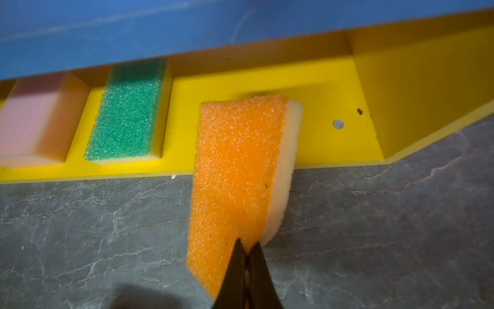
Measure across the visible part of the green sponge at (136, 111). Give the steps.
Real size ≈ 7.2 cm
Endpoints: (99, 106), (166, 116)
Apparent size = √((166 − 99)² + (116 − 106)²) = 68 px
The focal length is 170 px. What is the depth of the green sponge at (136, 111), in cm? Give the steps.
Depth = focal length × real size / apparent size = 170 × 7.2 / 68 = 18.0 cm
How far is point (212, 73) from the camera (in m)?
0.208
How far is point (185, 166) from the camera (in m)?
0.172
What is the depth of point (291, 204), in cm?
15.8
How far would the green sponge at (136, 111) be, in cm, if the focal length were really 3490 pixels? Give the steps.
Depth = focal length × real size / apparent size = 3490 × 7.2 / 68 = 369.5 cm
